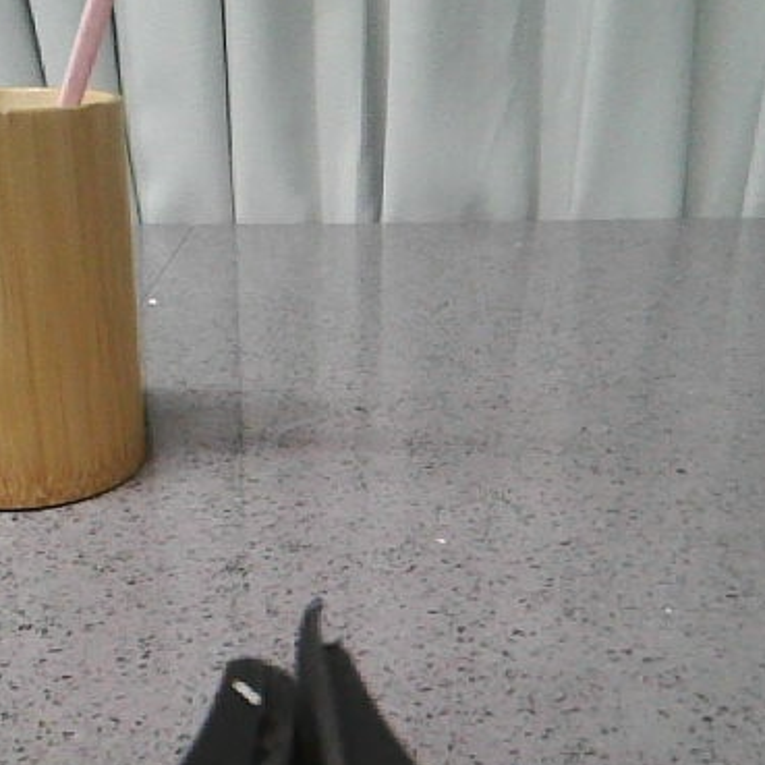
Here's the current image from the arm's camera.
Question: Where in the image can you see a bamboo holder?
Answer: column 19, row 291

